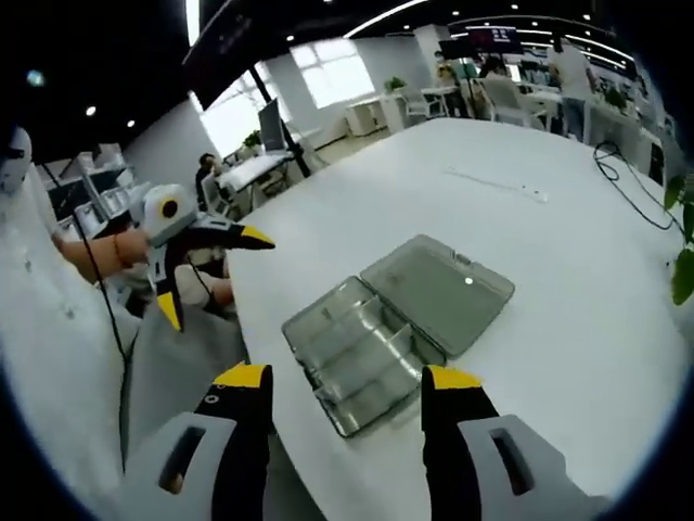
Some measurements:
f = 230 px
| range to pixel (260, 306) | 15.2 in |
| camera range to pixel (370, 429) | 7.5 in |
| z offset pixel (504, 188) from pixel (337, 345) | 4.4 in |
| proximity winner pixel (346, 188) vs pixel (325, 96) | Pixel (346, 188) |
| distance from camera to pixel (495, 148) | 21.2 in |
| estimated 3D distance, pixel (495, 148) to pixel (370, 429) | 30.4 in |
